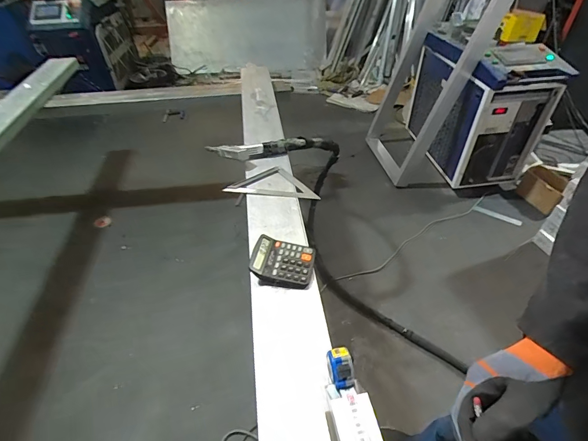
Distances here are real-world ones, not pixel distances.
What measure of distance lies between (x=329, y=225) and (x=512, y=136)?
1.055 m

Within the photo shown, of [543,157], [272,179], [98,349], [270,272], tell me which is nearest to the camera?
[270,272]

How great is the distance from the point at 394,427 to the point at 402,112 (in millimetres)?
2183

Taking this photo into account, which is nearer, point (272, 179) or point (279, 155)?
point (272, 179)

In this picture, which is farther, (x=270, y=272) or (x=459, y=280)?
(x=459, y=280)

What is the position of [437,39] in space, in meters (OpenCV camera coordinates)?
(0.789, -0.997, 1.888)

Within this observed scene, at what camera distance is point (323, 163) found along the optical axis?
7.571ft

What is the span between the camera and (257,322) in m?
0.745

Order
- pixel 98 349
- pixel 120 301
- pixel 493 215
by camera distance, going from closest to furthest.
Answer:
pixel 98 349 < pixel 120 301 < pixel 493 215

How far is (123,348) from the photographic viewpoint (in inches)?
52.66

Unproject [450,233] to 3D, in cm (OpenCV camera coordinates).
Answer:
(79.8, 6.8, 174.3)

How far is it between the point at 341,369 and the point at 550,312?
314 mm

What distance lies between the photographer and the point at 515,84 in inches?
60.99

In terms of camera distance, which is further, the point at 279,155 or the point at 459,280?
the point at 459,280

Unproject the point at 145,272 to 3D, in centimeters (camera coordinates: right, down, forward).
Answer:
(-71.7, 25.2, 164.6)

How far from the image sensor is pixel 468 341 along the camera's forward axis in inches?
50.72

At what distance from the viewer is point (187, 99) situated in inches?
72.79

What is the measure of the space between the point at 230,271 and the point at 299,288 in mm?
961

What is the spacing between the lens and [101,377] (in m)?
1.245

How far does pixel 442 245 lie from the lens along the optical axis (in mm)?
1686

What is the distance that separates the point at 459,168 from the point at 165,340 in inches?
64.99

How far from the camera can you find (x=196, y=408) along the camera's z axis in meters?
1.170

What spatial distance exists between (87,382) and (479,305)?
60.06 inches
